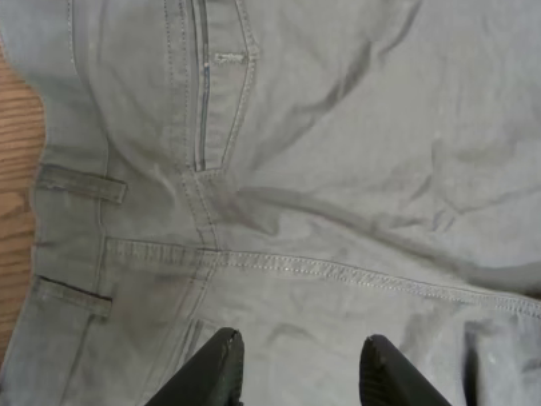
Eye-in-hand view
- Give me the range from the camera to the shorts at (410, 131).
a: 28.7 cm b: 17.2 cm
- a: 28.7 cm
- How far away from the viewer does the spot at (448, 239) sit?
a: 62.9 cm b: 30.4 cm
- b: 30.4 cm
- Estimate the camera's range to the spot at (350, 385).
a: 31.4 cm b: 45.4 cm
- a: 31.4 cm
